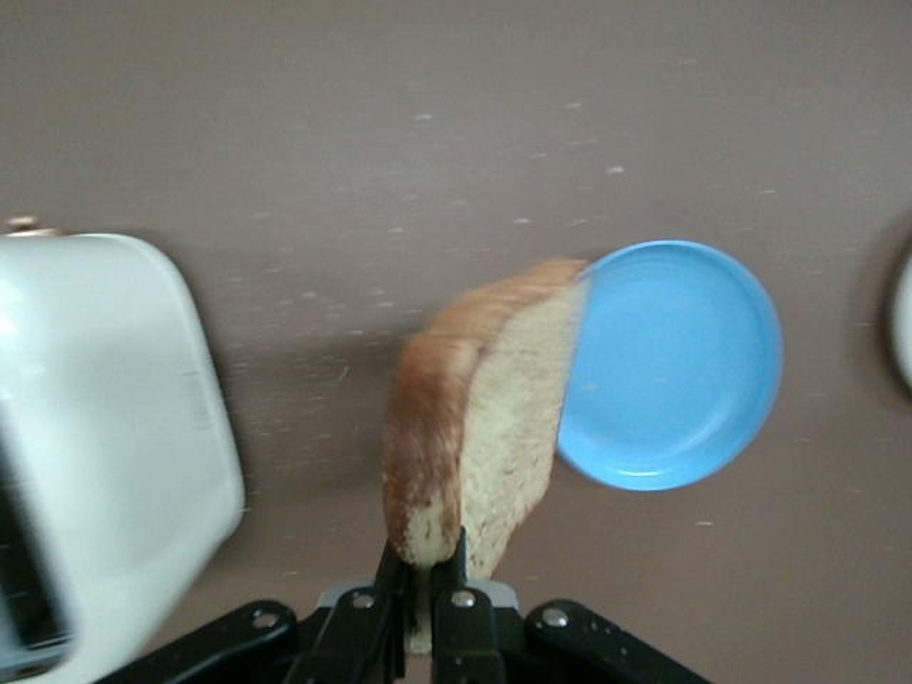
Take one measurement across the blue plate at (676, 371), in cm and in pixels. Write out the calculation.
Real size ≈ 19.6 cm
Edge pixels: (655, 489), (696, 243)
Size in the image = sqrt((696 - 655)^2 + (489 - 243)^2) = 249 px
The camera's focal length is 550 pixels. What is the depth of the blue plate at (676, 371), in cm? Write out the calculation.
Depth = focal length * real size / size in the image = 550 * 19.6 / 249 = 43.3 cm
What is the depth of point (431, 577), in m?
0.13
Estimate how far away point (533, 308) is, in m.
0.20
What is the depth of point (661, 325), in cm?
43.5
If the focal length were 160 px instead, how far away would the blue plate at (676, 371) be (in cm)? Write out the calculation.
Depth = focal length * real size / size in the image = 160 * 19.6 / 249 = 12.6 cm
